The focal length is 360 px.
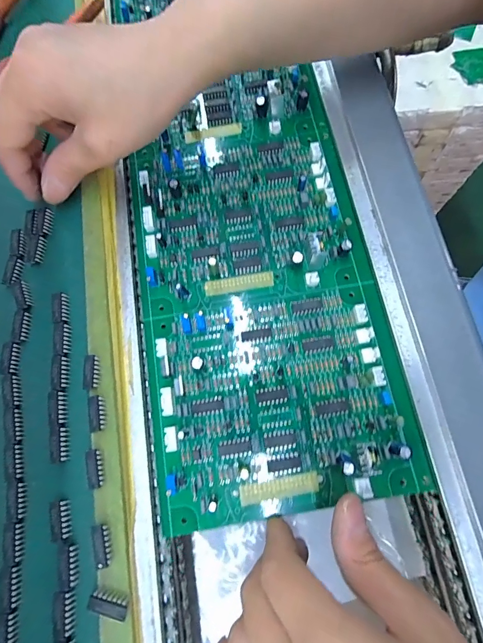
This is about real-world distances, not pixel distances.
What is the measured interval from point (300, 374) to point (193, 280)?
0.297 ft

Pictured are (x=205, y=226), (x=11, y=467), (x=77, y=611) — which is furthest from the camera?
(x=205, y=226)

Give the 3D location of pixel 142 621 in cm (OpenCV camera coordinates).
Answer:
(-4.8, 14.6, 17.3)

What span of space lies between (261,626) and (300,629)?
0.023 m

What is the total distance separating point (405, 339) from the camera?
0.691 ft

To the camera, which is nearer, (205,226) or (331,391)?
(331,391)

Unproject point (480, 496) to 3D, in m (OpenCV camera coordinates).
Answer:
(0.123, 0.090, 0.183)

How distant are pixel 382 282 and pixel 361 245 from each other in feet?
0.094

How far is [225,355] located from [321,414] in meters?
0.065

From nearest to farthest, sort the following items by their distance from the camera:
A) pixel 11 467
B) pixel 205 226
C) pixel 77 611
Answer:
1. pixel 77 611
2. pixel 11 467
3. pixel 205 226

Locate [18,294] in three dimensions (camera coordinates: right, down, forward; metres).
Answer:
(-0.137, -0.017, 0.220)

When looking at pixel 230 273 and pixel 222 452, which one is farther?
pixel 230 273

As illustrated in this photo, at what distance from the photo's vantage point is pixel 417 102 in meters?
0.571

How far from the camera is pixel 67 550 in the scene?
175 mm

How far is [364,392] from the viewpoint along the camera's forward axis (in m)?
0.207

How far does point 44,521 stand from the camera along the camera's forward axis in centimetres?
18.0

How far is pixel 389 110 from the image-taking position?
255 millimetres

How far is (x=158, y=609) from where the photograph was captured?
180 mm

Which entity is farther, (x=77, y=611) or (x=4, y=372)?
(x=4, y=372)

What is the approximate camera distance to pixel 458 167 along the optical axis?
2.295 feet

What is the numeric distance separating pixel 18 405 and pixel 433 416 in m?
0.232

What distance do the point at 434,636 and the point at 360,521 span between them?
0.043 m

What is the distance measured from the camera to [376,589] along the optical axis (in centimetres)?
14.1
